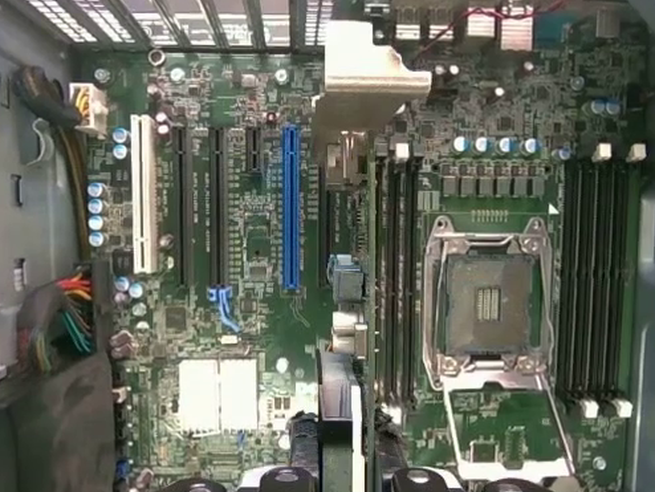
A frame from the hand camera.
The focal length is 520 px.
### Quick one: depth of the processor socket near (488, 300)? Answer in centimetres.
30.6 cm.

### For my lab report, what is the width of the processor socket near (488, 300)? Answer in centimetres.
7.5 cm.

